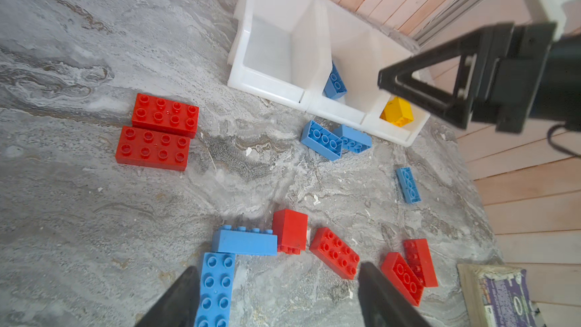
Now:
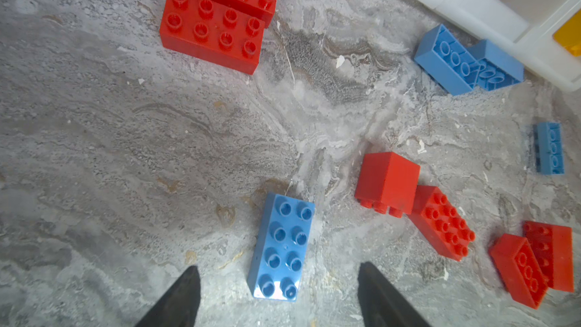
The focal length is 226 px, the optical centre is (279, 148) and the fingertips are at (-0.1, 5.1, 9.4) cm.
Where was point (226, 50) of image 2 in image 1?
[163, 160]
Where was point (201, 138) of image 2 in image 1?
[147, 222]
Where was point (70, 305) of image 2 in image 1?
out of view
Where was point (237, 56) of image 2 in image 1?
[171, 162]
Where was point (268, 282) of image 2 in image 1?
[203, 321]
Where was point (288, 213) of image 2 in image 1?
[215, 264]
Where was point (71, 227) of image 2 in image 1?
[38, 312]
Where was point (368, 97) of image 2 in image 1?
[272, 171]
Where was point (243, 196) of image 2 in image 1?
[182, 261]
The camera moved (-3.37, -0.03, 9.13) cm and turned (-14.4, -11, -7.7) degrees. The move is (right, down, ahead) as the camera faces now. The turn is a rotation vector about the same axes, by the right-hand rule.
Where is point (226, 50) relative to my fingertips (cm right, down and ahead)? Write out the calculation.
In image 1: (163, 160)
Lens distortion: small, but non-square pixels can throw off triangulation
Estimated depth: about 15.1 cm
Right of the camera: about -3.6 cm
Down from the camera: about -6.1 cm
From the fingertips = (right, down, depth) - fingertips = (-3.6, -6.1, 15.1) - (-0.1, 5.1, 9.4) = (-3.5, -11.2, 5.7) cm
Between the fingers? no
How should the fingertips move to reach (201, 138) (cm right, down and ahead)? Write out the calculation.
In image 1: (147, 222)
Lens distortion: small
Corrected for the turn = (147, 222) rotated by (14.4, 11, 7.7) degrees = (200, 146)
Shift in y = 146 - 138 = 8 px, too small to triangulate
Estimated depth: about 16.0 cm
Right of the camera = (x - centre x) * depth / focal length = (201 - 279) * 16.0 / 226 = -5.5 cm
Down from the camera = (y - centre y) * depth / focal length = (138 - 148) * 16.0 / 226 = -0.7 cm
From the fingertips = (right, down, depth) - fingertips = (-5.5, -0.7, 16.0) - (-0.1, 5.1, 9.4) = (-5.4, -5.8, 6.6) cm
Between the fingers? no
